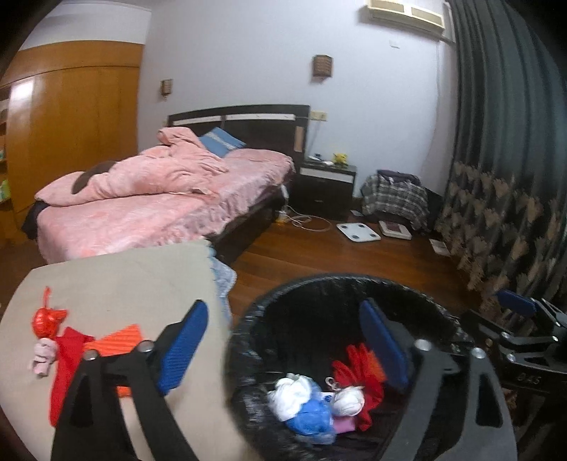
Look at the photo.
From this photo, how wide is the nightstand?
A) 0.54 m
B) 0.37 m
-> A
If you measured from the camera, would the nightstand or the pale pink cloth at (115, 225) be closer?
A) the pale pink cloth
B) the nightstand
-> A
